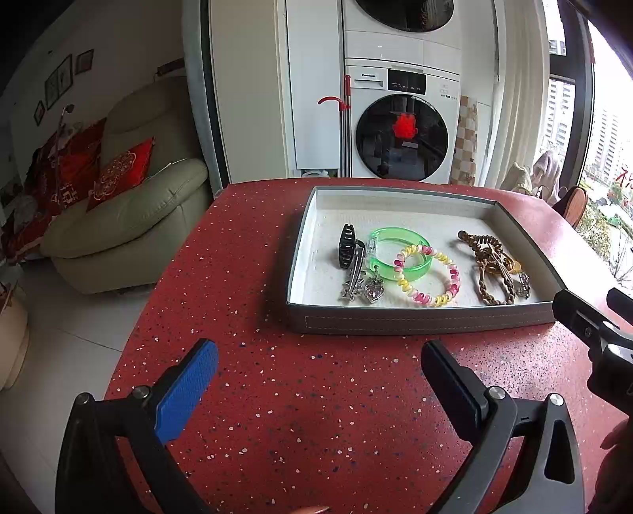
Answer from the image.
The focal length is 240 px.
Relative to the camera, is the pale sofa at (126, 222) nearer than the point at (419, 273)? no
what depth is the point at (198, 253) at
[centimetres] Looks like 28.9 cm.
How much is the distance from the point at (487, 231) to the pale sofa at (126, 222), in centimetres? Around 101.7 cm, point to point.
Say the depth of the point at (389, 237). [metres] It's about 0.273 m away.
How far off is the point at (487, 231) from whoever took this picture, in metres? Close to 0.294 m.
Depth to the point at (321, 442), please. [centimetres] I'd estimate 12.9 cm.
